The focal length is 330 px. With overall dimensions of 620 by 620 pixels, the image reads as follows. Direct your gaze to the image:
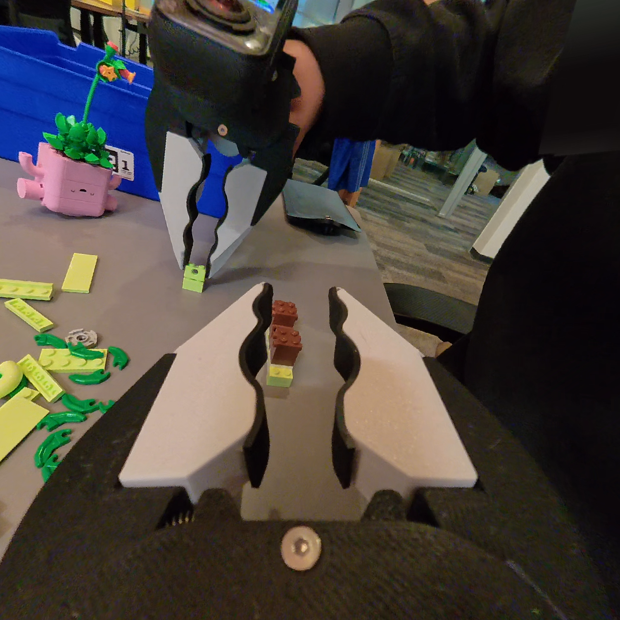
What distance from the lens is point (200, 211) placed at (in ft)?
1.30

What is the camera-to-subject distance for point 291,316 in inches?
9.51

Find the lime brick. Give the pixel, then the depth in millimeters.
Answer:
(193, 279), 276 millimeters

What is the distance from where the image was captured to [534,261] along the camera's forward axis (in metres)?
0.23

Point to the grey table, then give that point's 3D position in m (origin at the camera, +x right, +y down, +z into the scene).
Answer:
[125, 233], at (-0.174, -0.070, 0.313)

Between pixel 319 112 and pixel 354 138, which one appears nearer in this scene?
pixel 319 112

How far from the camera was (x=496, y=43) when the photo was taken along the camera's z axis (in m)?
0.30

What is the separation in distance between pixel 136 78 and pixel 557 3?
0.49 meters

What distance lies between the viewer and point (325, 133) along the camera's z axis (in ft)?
1.00

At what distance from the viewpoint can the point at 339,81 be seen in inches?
10.63

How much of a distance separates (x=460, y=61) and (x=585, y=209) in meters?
0.19

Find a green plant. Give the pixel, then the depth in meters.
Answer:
[80,141], 0.277 meters

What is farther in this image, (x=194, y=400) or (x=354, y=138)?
(x=354, y=138)

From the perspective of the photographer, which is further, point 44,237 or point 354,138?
point 354,138

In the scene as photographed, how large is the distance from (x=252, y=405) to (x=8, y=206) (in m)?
0.34

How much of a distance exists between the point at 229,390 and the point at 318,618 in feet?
0.16

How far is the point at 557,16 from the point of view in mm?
270

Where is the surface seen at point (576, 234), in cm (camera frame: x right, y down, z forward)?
(15.6, -4.3, 19.8)

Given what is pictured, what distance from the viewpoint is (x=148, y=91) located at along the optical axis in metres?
0.48

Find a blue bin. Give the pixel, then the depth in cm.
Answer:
[17,96], 31.3 cm

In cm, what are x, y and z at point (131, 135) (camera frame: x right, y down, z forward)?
(-18.1, -17.5, 34.0)
